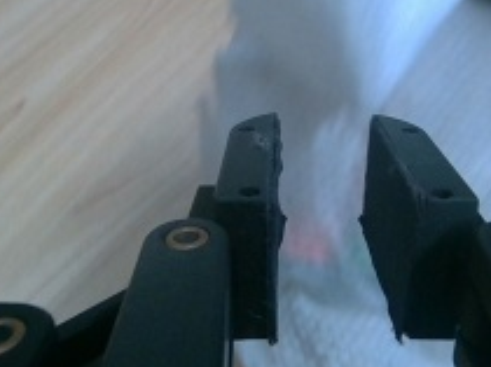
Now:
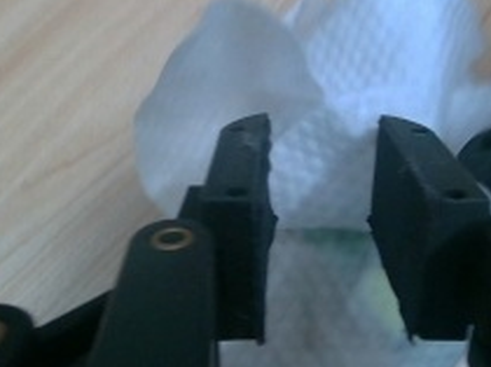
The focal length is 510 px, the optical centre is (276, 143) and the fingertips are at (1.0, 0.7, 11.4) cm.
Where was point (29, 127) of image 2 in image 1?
[78, 159]
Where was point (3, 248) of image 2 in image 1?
[60, 262]
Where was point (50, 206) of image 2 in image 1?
[99, 226]
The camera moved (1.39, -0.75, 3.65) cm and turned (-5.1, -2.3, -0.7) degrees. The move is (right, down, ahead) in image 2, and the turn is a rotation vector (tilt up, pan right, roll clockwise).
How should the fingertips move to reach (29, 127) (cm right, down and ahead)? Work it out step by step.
Match in image 1: (78, 159)
Lens distortion: small
Corrected for the turn = (78, 159) rotated by (5.1, 2.3, 0.7) degrees = (101, 111)
Shift in x = 101 - 29 = 72 px
Pixels from centre = 101 - 276 = -175 px
Depth = (focal length · move right - pixels from centre · move ahead) / shift = (510 · 1.39 - (-175) · 3.65) / 72 = (708.9 - (-638.75)) / 72 = 1347.65 / 72 = 18.7 cm
Right of the camera = (x - centre x) · depth / focal length = (29 - 276) · 18.7 / 510 = -9.1 cm
Down from the camera = (y - centre y) · depth / focal length = (127 - 143) · 18.7 / 510 = -0.6 cm
From the fingertips = (right, down, depth) - fingertips = (-9.1, -0.6, 18.7) - (1.0, 0.7, 11.4) = (-10.1, -1.3, 7.3) cm
Between the fingers? no
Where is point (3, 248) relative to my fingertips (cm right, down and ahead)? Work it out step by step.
Match in image 1: (60, 262)
Lens distortion: small
Corrected for the turn = (60, 262) rotated by (5.1, 2.3, 0.7) degrees = (86, 211)
Shift in x = 86 - 3 = 83 px
Pixels from centre = 86 - 276 = -190 px
Depth = (focal length · move right - pixels from centre · move ahead) / shift = (510 · 1.39 - (-190) · 3.65) / 83 = (708.9 - (-693.5)) / 83 = 1402.4 / 83 = 16.9 cm
Right of the camera = (x - centre x) · depth / focal length = (3 - 276) · 16.9 / 510 = -9.0 cm
Down from the camera = (y - centre y) · depth / focal length = (248 - 143) · 16.9 / 510 = 3.5 cm
From the fingertips = (right, down, depth) - fingertips = (-9.0, 3.5, 16.9) - (1.0, 0.7, 11.4) = (-10.0, 2.8, 5.5) cm
Between the fingers? no
